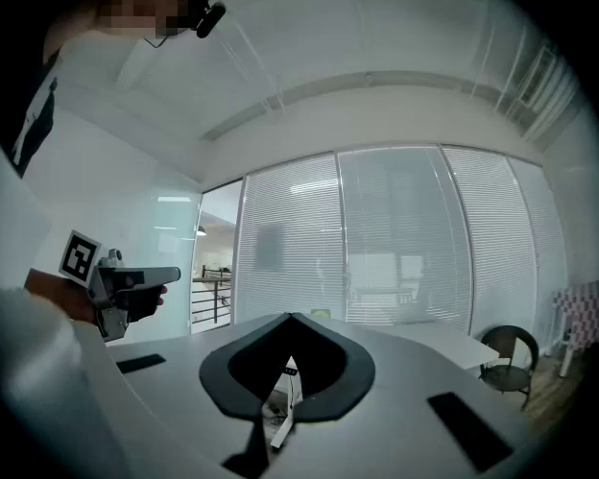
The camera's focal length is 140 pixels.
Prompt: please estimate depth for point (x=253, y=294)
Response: around 118.6 cm

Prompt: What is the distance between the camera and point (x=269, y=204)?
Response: around 130.0 cm

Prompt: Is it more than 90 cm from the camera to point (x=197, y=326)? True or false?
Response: true

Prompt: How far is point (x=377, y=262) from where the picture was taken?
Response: around 93.9 cm

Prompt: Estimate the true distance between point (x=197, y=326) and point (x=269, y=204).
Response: around 177.4 cm

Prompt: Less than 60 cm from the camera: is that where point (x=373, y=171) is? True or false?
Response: false

